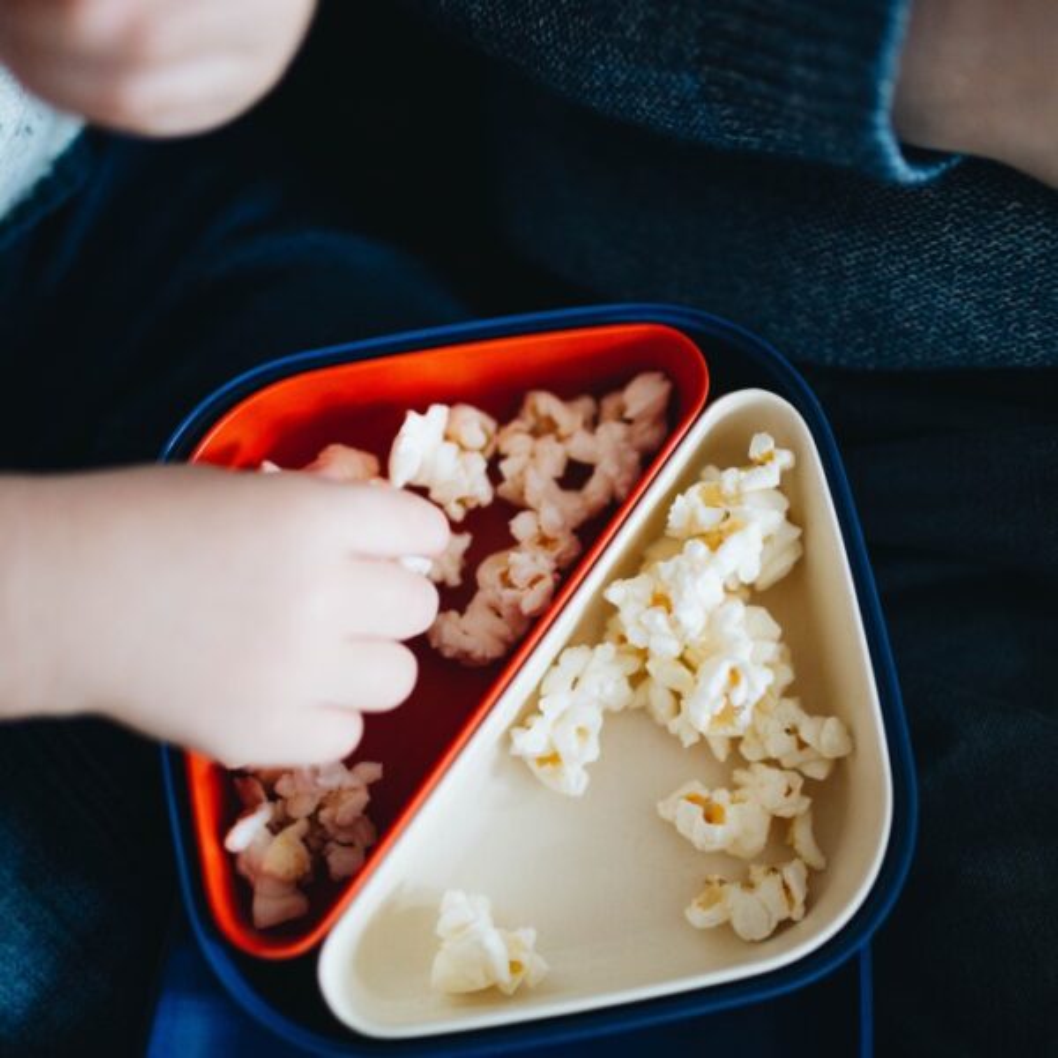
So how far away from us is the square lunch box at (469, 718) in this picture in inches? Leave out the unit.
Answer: 14.2
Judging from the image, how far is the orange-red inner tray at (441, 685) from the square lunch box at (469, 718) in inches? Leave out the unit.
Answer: 0.8
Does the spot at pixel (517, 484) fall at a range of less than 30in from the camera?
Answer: yes
